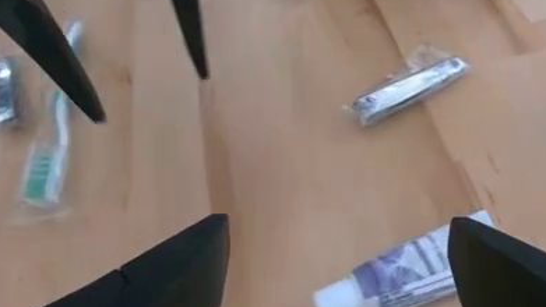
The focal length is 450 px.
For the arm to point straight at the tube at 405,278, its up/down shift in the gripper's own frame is 6.8 centimeters down.
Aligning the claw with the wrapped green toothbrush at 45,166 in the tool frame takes 16.6 centimeters to the left and 4.6 centimeters down.
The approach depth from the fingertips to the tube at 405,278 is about 7.5 centimeters.
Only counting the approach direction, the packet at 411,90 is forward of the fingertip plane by 17.3 centimeters.
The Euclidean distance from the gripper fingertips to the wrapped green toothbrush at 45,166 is 23.2 centimeters.
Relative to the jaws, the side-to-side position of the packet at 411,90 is 5.3 centimeters to the right.
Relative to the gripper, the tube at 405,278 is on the right.
